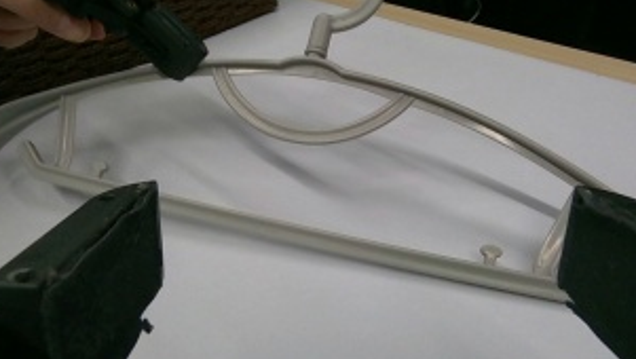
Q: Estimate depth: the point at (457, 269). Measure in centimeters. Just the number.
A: 23.8
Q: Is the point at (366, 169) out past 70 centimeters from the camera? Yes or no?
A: No
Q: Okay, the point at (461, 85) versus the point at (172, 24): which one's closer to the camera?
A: point at (172, 24)
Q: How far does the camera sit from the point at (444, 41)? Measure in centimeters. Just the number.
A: 47.2
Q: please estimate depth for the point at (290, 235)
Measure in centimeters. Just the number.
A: 26.9
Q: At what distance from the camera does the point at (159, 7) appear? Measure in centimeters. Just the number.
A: 27.0
